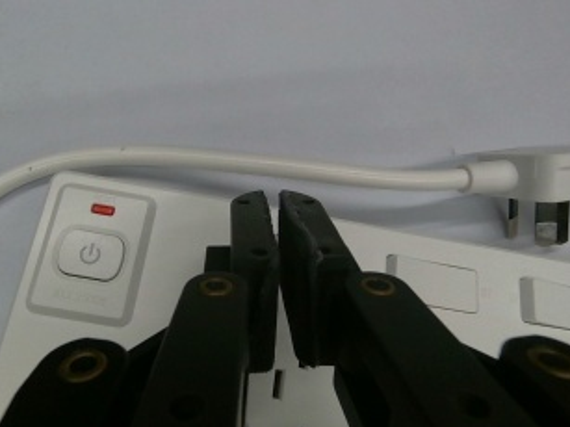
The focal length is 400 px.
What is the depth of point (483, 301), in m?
0.123
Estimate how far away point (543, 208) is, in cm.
14.0
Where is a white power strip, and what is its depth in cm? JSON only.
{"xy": [504, 294], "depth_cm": 12.5}
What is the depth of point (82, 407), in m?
0.052
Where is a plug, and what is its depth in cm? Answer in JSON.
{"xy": [565, 171], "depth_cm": 12.9}
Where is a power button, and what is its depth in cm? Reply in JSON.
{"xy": [90, 258], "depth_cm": 11.4}
